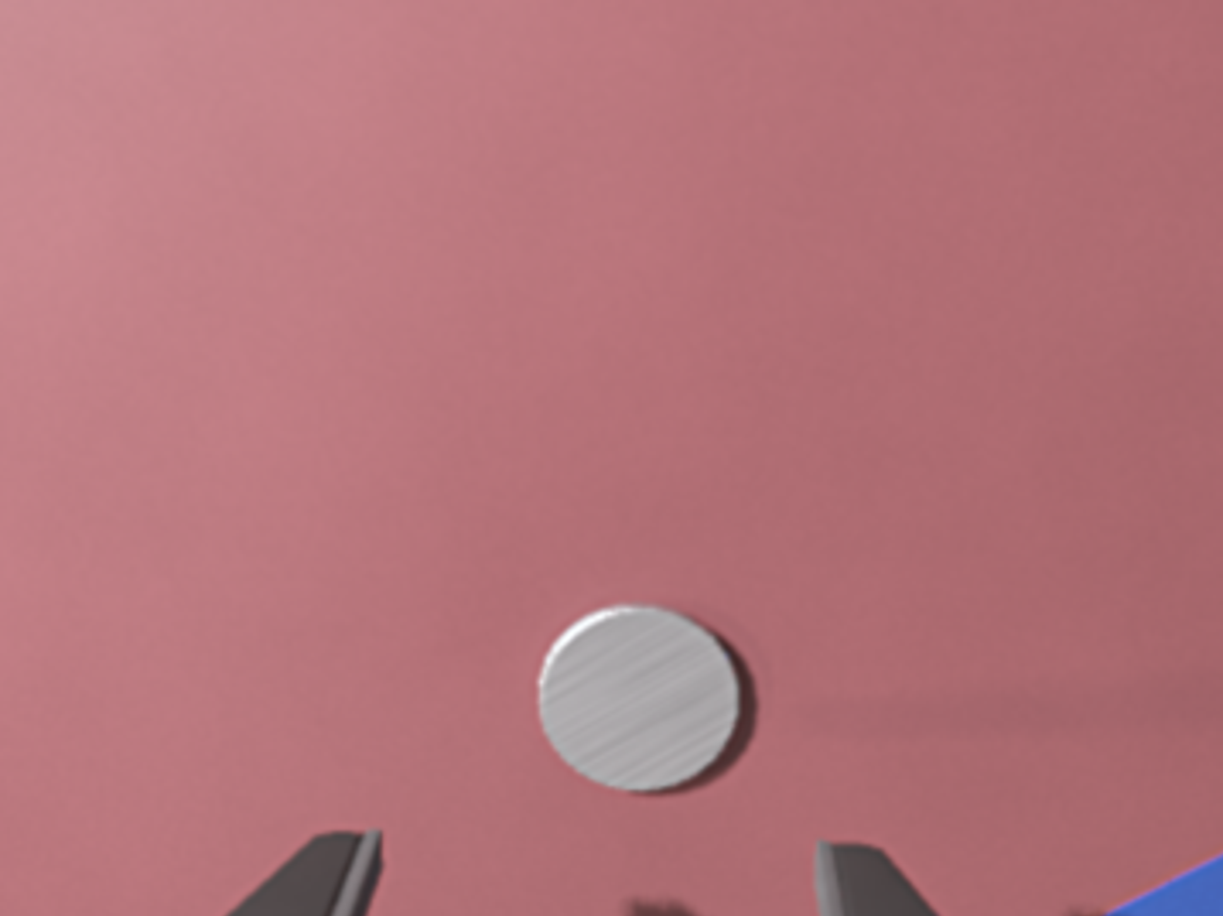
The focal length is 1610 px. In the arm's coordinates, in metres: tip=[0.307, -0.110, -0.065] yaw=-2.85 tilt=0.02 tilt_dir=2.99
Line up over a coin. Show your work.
Coin: pixel (637, 695)
Going straight down, the gripper lands at: (606, 748)
Offset right in the image ≈ 0.003 m
Offset up in the image ≈ 0.006 m
Image right, in the arm's axes = (cos(yaw), sin(yaw)) = (cos(-2.85), sin(-2.85)) = (-0.958, -0.287)
Image up, in the arm's axes = (-sin(yaw), cos(yaw)) = (0.287, -0.958)
Move = offset right * image right + offset up * image up = 0.003 * (-0.958, -0.287) + 0.006 * (0.287, -0.958) = (-0.001, -0.007) m
New position = tip + move = (0.307, -0.110) + (-0.001, -0.007) = (0.306, -0.117) m
Length of the move = sqrt((-0.001)^2 + (-0.007)^2) = 0.007 m
Already lined up (within 0.02 m)? 0.007 < 0.02, so yes
